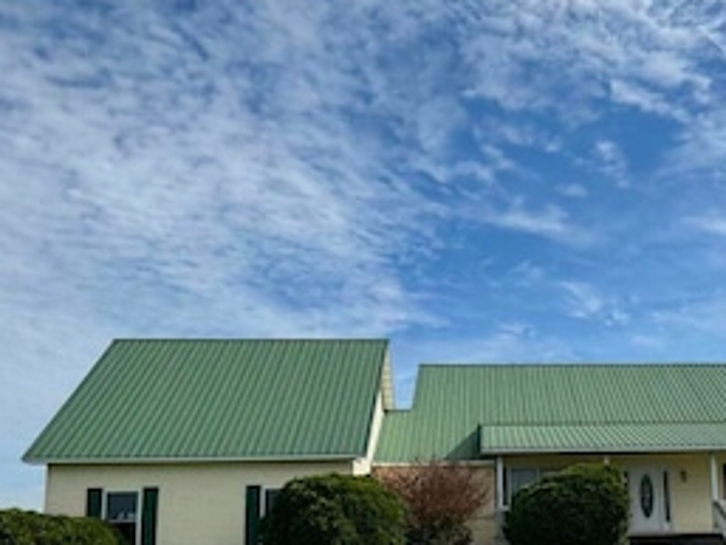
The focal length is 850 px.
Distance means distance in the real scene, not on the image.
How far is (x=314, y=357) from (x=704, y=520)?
1162 centimetres

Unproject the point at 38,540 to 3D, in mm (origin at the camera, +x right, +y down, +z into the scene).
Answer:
(-6094, 5300, 17591)

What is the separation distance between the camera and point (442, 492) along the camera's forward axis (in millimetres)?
18243

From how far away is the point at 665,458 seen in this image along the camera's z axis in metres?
21.4

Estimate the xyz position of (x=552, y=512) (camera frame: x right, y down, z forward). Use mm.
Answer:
(3821, 4915, 16663)

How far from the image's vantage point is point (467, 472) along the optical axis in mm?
19320

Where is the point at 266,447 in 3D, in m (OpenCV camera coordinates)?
(-2.17, 4.23, 20.77)

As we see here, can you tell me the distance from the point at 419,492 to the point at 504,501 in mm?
3849

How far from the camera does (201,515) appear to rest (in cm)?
2042

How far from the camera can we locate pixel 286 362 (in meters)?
24.4

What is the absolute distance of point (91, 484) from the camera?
824 inches

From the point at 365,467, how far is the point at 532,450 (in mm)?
4154

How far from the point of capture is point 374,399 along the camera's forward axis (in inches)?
881

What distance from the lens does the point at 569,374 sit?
2574cm

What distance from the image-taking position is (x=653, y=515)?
2106 centimetres
